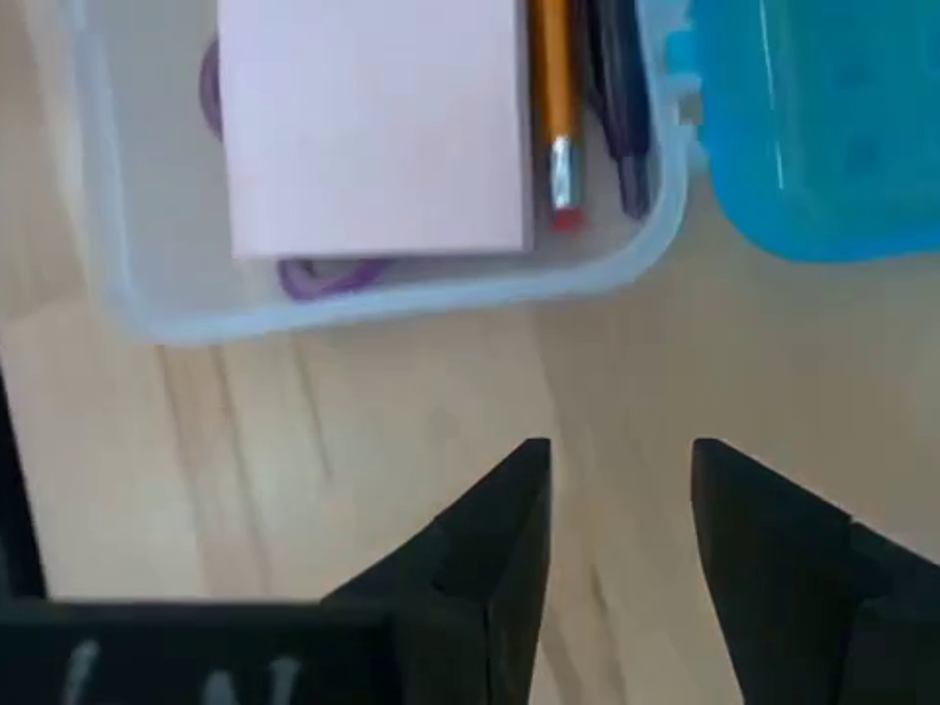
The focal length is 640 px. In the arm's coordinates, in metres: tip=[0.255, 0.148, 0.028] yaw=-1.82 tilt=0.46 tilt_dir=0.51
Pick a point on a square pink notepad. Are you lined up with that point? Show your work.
Square pink notepad: at (376, 126)
Going straight down, the gripper lands at: (666, 428)
Error right in the image ≈ -0.059 m
Error up in the image ≈ 0.066 m
Image right, in the arm's axes = (cos(yaw), sin(yaw)) = (cos(-1.82), sin(-1.82)) = (-0.247, -0.969)
Image up, in the arm's axes = (-sin(yaw), cos(yaw)) = (0.969, -0.247)
Move = error right × image right + error up × image up = -0.059 × (-0.247, -0.969) + 0.066 × (0.969, -0.247) = (0.079, 0.041) m
Target = tip + move = (0.255, 0.148) + (0.079, 0.041) = (0.334, 0.189) m
Length of the move = √(0.079² + 0.041²) = 0.089 m
Lined up (within 0.02 m)? 0.089 ≥ 0.02, so no
